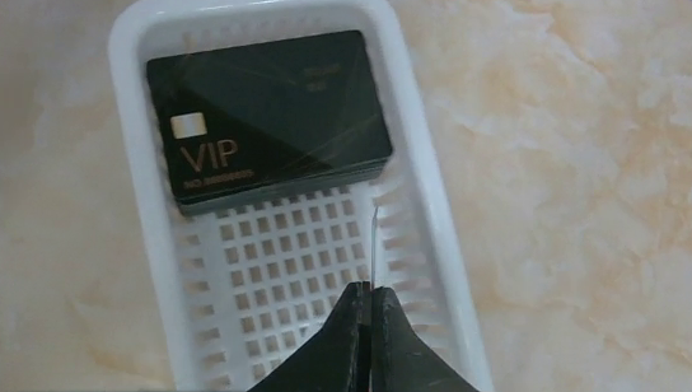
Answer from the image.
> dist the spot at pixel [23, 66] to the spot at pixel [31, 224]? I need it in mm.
64
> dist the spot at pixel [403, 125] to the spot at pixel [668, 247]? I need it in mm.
166
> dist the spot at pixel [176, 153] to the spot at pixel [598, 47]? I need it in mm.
220
